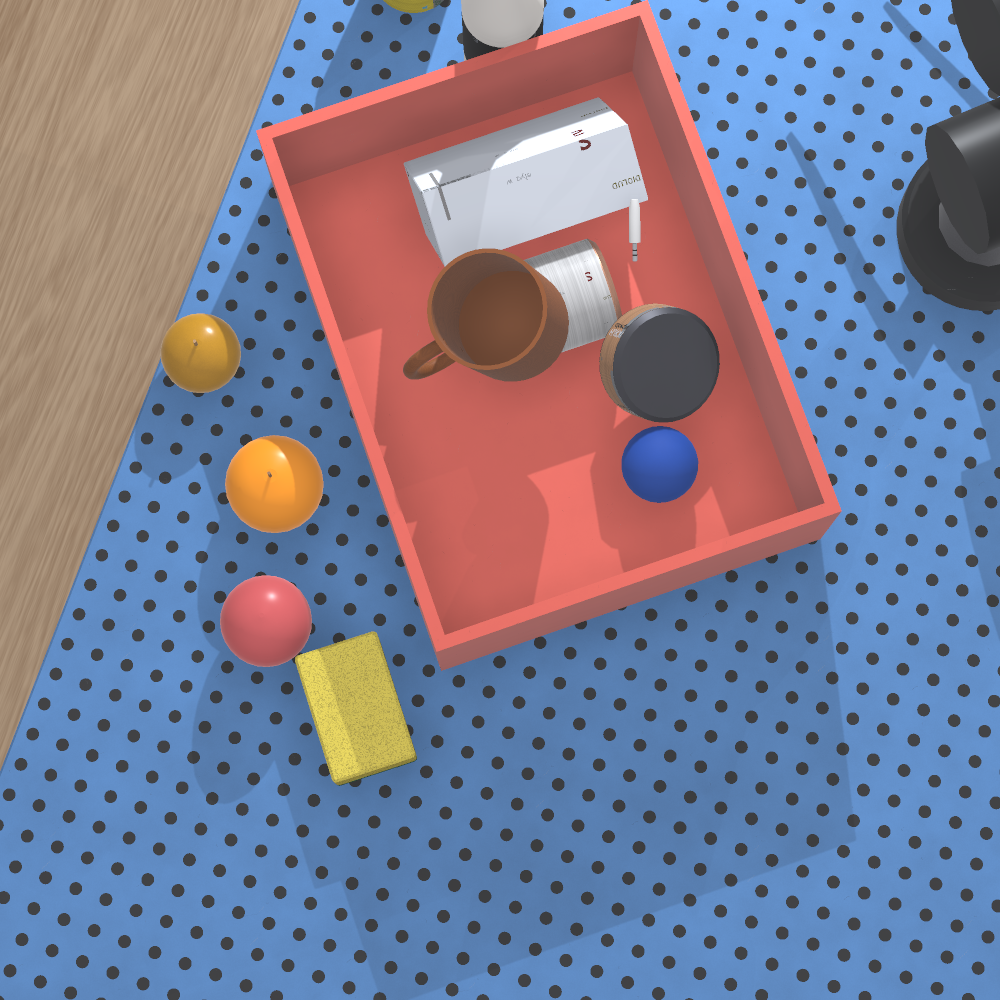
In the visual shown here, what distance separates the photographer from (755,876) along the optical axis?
1811mm

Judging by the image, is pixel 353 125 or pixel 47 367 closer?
pixel 353 125

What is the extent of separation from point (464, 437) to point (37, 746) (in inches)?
15.37

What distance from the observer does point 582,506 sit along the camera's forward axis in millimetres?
1858

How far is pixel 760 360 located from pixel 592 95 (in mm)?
269

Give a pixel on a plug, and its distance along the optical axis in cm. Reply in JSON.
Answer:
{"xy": [634, 226], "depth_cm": 181.1}

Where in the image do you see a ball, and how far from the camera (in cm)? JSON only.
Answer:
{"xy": [659, 464], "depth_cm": 180.6}

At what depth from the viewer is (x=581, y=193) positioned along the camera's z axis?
1.805 metres

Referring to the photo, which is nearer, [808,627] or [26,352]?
[808,627]

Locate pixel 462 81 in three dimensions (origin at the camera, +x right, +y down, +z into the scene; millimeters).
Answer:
(-27, -305, 1810)

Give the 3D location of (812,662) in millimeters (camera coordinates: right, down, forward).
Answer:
(232, 120, 1839)

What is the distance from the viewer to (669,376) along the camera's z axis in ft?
5.950

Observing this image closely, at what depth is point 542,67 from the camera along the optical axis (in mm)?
1840

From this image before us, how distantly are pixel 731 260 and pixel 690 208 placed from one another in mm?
108

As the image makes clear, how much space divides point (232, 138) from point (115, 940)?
4.044 feet

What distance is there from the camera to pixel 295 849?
181.6 centimetres

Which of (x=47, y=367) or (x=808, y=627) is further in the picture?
(x=47, y=367)

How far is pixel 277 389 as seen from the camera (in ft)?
6.160

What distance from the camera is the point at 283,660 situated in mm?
1801
